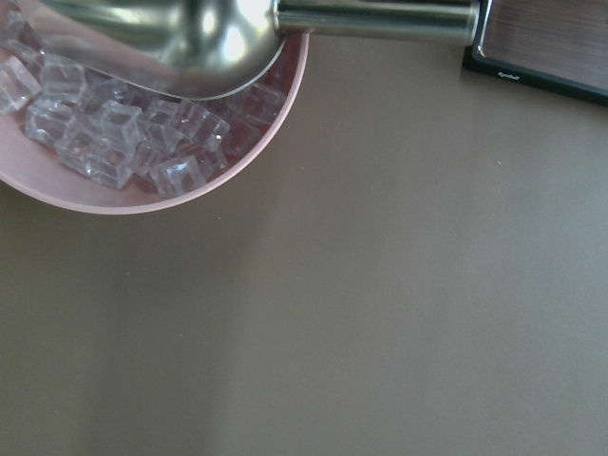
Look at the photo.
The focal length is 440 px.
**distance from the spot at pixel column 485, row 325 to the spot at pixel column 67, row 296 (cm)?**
30.2

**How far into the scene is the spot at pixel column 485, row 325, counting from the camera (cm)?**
32.4

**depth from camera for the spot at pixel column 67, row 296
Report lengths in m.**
0.310

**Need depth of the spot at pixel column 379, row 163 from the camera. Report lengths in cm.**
32.3

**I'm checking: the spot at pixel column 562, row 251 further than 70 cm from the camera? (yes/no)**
No

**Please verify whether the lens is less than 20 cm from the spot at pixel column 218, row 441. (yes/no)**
No

